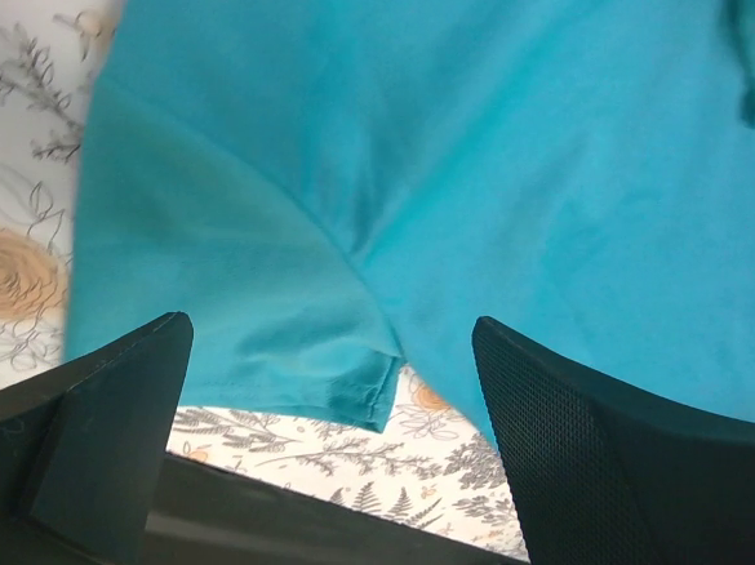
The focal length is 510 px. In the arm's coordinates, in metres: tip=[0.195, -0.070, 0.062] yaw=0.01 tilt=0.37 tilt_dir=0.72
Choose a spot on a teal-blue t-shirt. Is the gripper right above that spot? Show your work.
Teal-blue t-shirt: at (355, 154)
Where the gripper would land: (292, 241)
Offset right in the picture ≈ 0.022 m
Offset up in the picture ≈ 0.032 m
Picture right, in the arm's axes = (cos(yaw), sin(yaw)) = (cos(0.01), sin(0.01)) = (1.000, 0.010)
Picture up, in the arm's axes = (-sin(yaw), cos(yaw)) = (-0.010, 1.000)
Move = offset right × picture right + offset up × picture up = 0.022 × (1.000, 0.010) + 0.032 × (-0.010, 1.000) = (0.022, 0.032) m
New position = tip + move = (0.195, -0.070) + (0.022, 0.032) = (0.217, -0.038) m
Distance to move = √(0.022² + 0.032²) = 0.039 m
Lined up (within 0.02 m)? 0.039 ≥ 0.02, so no
